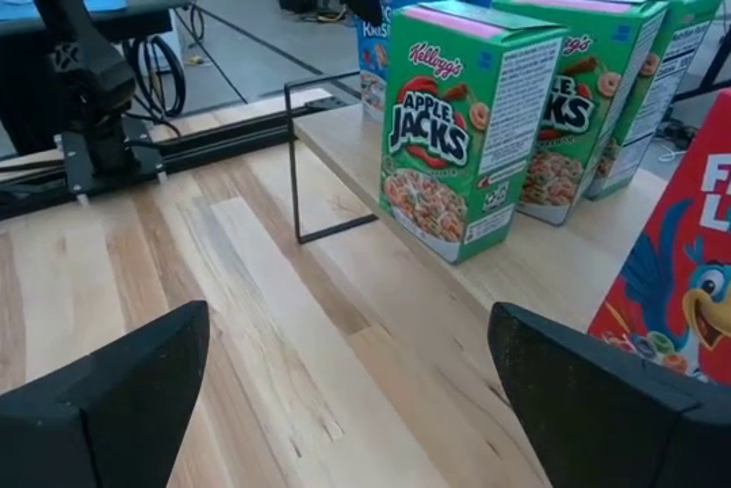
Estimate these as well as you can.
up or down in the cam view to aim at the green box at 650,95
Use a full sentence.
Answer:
Shift up, then it points at the green box at 650,95.
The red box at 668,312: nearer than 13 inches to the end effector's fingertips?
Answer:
yes
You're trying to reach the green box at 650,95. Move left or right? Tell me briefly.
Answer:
Going by the photo, right.
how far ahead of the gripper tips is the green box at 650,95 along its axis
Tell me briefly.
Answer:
The green box at 650,95 is 7 inches ahead.
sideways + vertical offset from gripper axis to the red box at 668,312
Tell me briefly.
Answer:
Move 5 inches right and 1 inch down.
